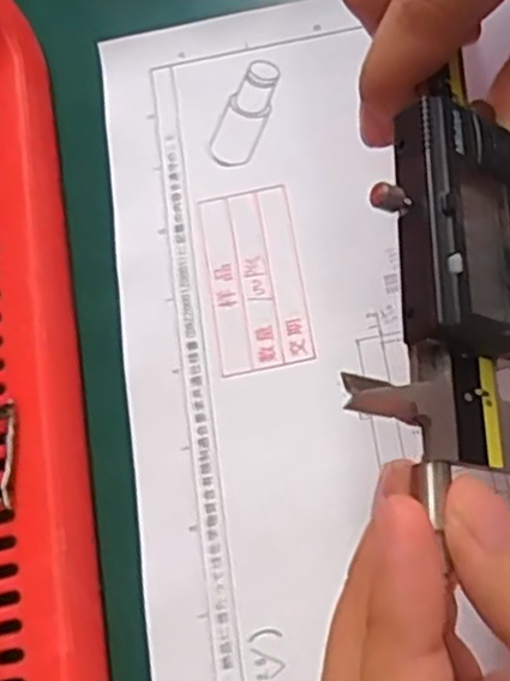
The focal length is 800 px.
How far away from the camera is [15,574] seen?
257mm

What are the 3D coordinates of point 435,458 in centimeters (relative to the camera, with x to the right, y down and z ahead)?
(3.5, 2.2, 15.7)

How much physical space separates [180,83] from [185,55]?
0.43 inches

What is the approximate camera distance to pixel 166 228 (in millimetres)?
276

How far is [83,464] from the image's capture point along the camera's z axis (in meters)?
0.262

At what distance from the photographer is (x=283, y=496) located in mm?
258

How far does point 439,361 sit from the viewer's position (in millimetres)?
166

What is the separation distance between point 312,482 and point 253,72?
0.466ft

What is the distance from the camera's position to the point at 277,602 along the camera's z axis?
0.834 ft

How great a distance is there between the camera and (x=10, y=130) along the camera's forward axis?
0.279 metres

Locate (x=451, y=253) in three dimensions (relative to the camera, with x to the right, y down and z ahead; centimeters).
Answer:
(4.1, -1.8, 16.1)

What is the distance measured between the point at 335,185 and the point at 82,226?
3.55 inches

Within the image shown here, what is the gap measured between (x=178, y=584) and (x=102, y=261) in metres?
0.107

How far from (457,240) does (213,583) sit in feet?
0.467

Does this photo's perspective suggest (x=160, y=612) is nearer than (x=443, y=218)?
No

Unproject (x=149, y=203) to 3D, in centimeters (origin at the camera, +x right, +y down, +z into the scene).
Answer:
(-3.6, -4.8, 27.9)

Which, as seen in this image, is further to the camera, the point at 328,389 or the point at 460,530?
the point at 328,389

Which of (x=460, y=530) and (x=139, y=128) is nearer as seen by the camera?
(x=460, y=530)

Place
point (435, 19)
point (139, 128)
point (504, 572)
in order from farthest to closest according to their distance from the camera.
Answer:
1. point (139, 128)
2. point (435, 19)
3. point (504, 572)

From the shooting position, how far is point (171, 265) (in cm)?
27.4

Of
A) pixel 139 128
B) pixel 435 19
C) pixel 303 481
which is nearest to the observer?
pixel 435 19

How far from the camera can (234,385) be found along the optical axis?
26.5 centimetres

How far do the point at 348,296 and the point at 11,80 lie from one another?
0.461 ft
